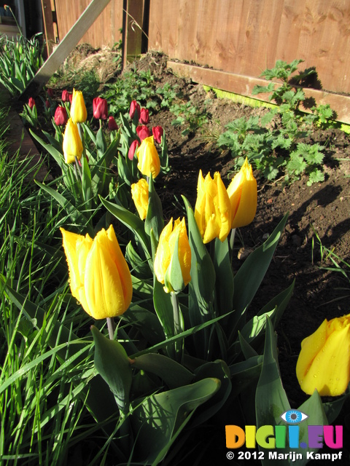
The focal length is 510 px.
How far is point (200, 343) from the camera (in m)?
0.509
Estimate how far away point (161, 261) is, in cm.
40.6
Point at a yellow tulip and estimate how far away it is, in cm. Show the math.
Pixel: (98, 273)
Endpoints: (81, 234), (114, 316)
Size in the image = sqrt((114 - 81)^2 + (316 - 234)^2) = 88 px
Physical size ≈ 6.4 cm
Distance from the camera = focal length * physical size / size in the image = 510 * 6.4 / 88 = 37.1 cm
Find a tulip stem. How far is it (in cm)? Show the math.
Pixel: (176, 325)
Endpoints: (173, 291), (179, 362)
Size in the image = sqrt((179 - 173)^2 + (362 - 291)^2) = 71 px
Physical size ≈ 6.2 cm
Distance from the camera = focal length * physical size / size in the image = 510 * 6.2 / 71 = 44.5 cm
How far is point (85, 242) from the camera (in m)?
0.372
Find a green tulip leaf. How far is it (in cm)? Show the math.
Pixel: (200, 284)
Endpoints: (184, 196), (204, 358)
Size in the image = sqrt((204 - 184)^2 + (358 - 196)^2) = 163 px
Physical size ≈ 14.9 cm
Distance from the camera = focal length * physical size / size in the image = 510 * 14.9 / 163 = 46.6 cm
